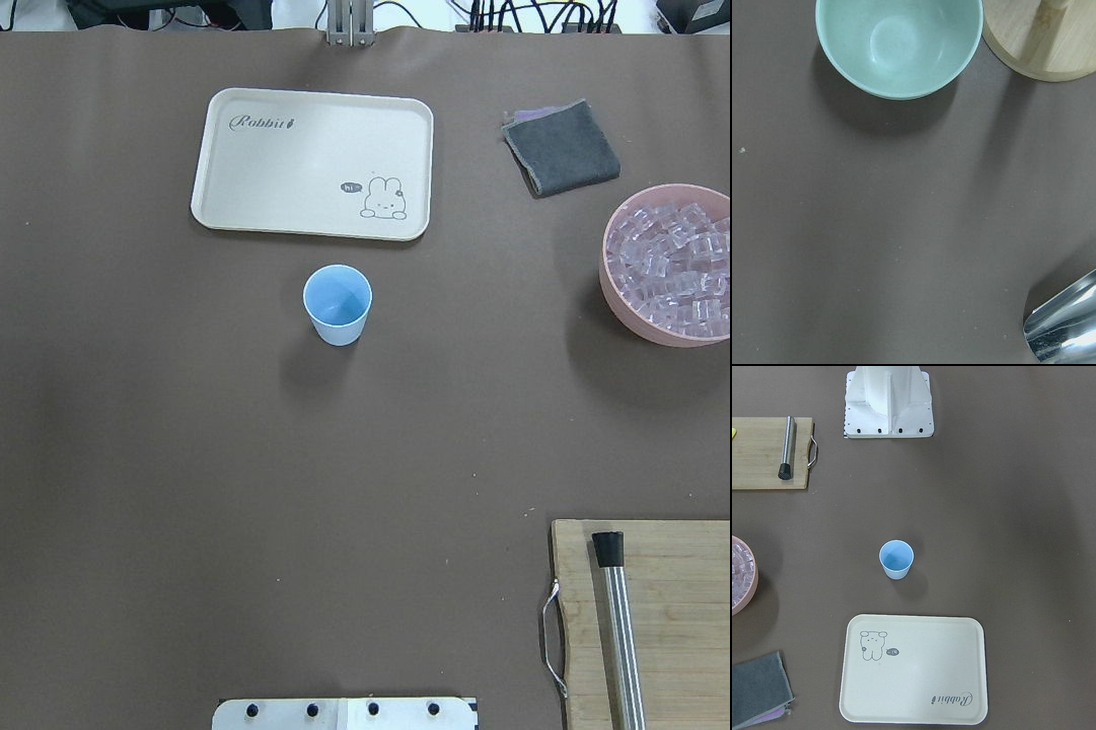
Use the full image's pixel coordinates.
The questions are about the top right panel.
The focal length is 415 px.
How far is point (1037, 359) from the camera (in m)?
0.38
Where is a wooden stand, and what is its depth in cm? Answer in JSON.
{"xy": [1059, 37], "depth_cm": 38.2}
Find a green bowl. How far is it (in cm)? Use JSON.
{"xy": [898, 37], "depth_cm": 37.9}
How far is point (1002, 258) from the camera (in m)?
0.38
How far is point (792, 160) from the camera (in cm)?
38.2
